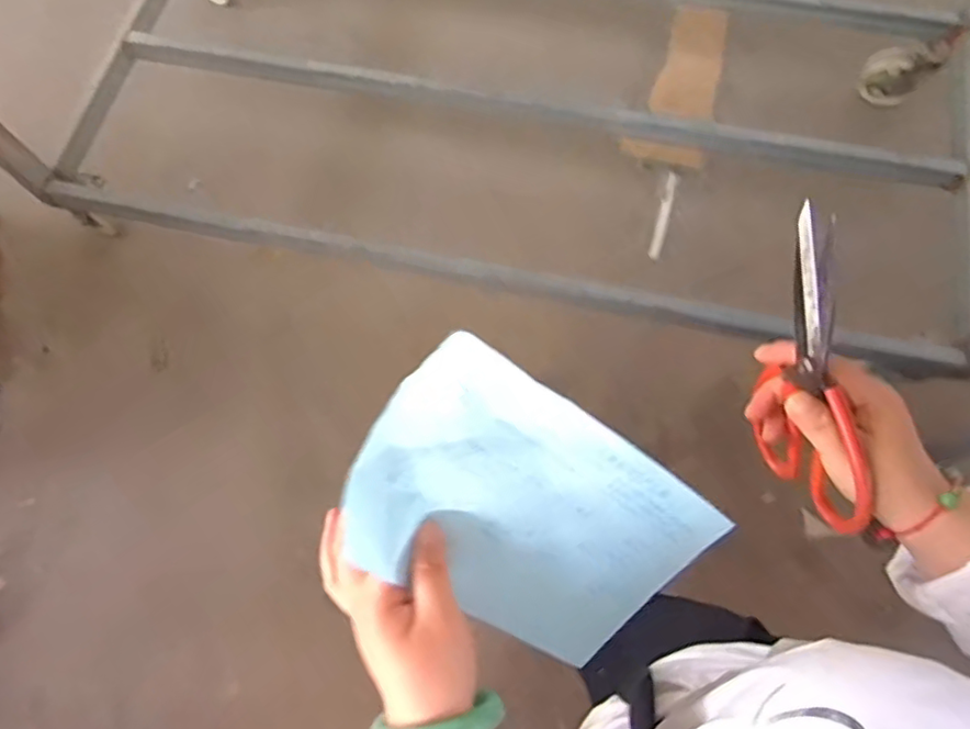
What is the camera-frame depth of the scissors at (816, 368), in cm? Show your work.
Edges: (805, 198), (858, 533)
Actual size across the line of sight ≈ 20.1 cm
Size in pixels = √((858 - 805)² + (533 - 198)²) = 339 px
Focal length ≈ 630 px
Distance = focal length × actual size / size in pixels = 630 × 20.1 / 339 = 37.4 cm
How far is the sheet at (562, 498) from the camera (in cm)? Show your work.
Edges: (375, 419), (643, 604)
Actual size across the line of sight ≈ 18.2 cm
Size in pixels = √((643 - 375)² + (604 - 419)²) = 326 px
Distance = focal length × actual size / size in pixels = 630 × 18.2 / 326 = 35.2 cm
